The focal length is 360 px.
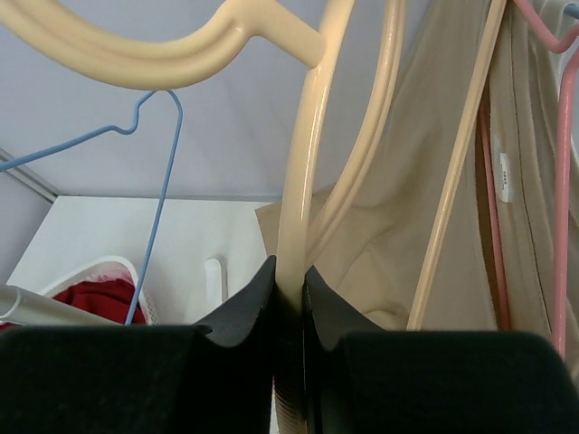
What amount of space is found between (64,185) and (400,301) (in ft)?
2.564

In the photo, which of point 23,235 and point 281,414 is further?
point 23,235

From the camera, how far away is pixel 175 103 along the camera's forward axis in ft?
1.715

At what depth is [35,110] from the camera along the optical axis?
594 mm

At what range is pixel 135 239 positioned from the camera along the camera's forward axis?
724 mm

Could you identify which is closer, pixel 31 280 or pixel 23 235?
pixel 31 280

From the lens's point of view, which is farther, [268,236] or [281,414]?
[268,236]

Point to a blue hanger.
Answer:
[166, 182]

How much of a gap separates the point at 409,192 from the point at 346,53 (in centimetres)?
18.5

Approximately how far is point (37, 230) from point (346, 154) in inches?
29.87

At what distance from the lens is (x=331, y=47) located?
4.08 inches

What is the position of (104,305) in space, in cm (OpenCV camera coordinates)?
(-28.7, 13.0, 53.2)

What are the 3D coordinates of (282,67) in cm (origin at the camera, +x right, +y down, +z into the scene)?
(-1.4, -19.0, 44.0)

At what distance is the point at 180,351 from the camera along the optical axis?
36 millimetres

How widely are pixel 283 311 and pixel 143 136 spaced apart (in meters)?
0.576

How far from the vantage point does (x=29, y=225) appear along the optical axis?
820mm

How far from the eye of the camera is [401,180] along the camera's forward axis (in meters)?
0.460

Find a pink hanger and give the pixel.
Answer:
(565, 136)

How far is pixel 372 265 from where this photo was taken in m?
0.550
